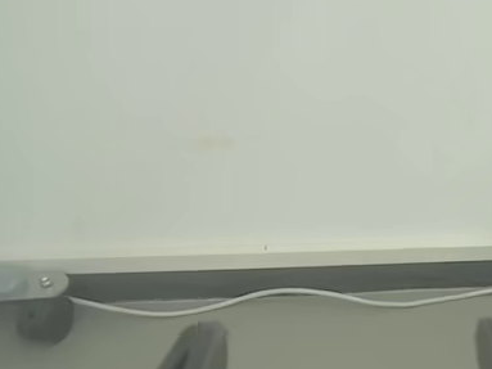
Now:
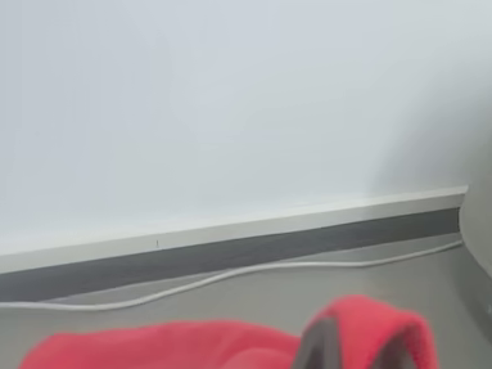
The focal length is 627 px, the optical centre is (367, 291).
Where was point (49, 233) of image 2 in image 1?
[356, 238]
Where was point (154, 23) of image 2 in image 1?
[472, 72]
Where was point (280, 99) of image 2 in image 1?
out of view
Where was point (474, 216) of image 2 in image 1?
out of view
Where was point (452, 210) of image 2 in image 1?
out of view
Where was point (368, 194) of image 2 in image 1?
out of view
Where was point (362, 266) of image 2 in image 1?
out of view
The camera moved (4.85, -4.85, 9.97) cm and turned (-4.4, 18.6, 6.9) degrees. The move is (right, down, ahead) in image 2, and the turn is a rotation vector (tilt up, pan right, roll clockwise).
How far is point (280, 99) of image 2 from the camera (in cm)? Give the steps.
In image 1: out of view, so can't triangulate
Depth ≈ 62.1 cm
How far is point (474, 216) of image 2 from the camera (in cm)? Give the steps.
In image 1: out of view, so can't triangulate
Depth ≈ 64.6 cm
